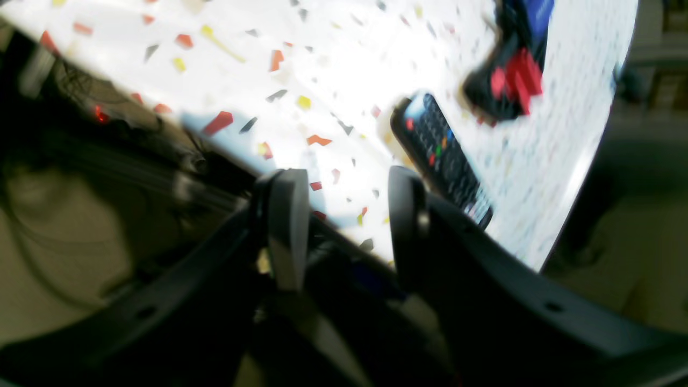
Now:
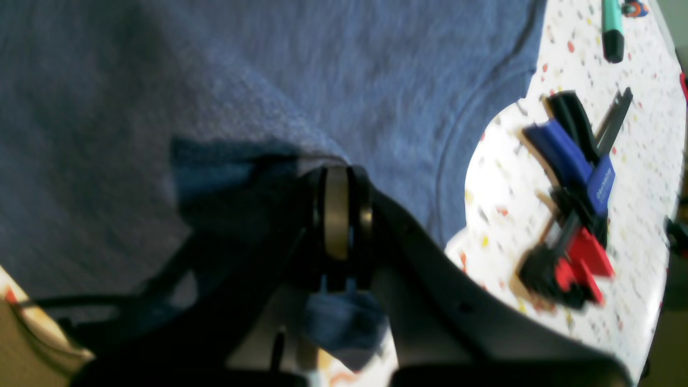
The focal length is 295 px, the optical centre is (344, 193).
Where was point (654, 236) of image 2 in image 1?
[600, 79]
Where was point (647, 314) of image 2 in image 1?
[584, 143]
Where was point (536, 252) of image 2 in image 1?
[479, 71]
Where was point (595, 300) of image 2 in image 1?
[527, 109]
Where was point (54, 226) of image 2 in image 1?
out of view
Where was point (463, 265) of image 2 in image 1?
[413, 72]
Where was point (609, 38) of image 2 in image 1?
out of view
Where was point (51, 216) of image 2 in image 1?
out of view
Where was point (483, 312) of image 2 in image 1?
on the gripper
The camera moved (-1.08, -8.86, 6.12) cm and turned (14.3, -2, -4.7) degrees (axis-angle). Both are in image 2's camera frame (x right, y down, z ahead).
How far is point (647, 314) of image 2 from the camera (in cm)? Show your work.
In image 1: (584, 143)
Lens distortion: small
With the camera's turn undone = (584, 143) rotated by (-14.3, 2, 4.7) degrees = (601, 237)
Disparity in y = 237 - 314 = -77 px
Pixels from centre = 237 - 193 = 44 px
Depth = (focal length × move down - pixels from centre × move ahead) / disparity = (295 × (-8.86) - 44 × 6.12) / (-77) = (-2613.7 - 269.28) / (-77) = -2882.98 / (-77) = 37.4 cm
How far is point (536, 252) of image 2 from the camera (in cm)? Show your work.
In image 1: (479, 71)
Lens distortion: small
With the camera's turn undone = (479, 71) rotated by (-14.3, 2, 4.7) degrees = (489, 160)
Disparity in y = 160 - 252 = -92 px
Pixels from centre = 160 - 193 = -33 px
Depth = (focal length × move down - pixels from centre × move ahead) / disparity = (295 × (-8.86) - (-33) × 6.12) / (-92) = (-2613.7 - (-201.96)) / (-92) = -2411.74 / (-92) = 26.2 cm
